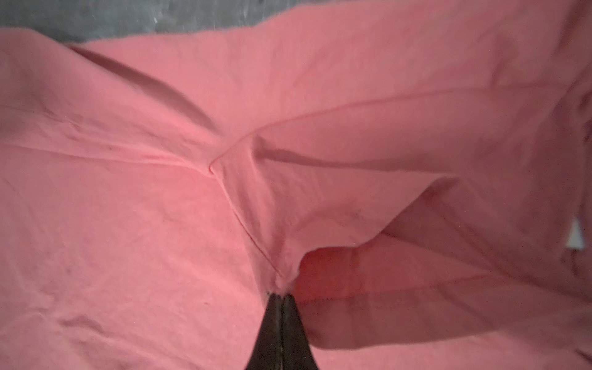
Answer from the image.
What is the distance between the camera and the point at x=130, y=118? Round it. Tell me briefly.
It's roughly 20 centimeters from the lens.
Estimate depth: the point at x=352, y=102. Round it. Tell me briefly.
Maybe 15 centimeters.
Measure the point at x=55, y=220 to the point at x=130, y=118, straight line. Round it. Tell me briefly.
Around 14 centimeters.
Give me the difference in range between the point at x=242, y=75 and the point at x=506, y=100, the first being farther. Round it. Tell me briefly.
The point at x=242, y=75 is 4 centimeters farther back.
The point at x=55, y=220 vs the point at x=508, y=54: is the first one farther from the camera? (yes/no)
yes
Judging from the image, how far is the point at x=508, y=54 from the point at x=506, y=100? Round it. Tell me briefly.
roughly 3 centimeters
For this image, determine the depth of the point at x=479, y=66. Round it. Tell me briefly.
It's 13 centimeters away.
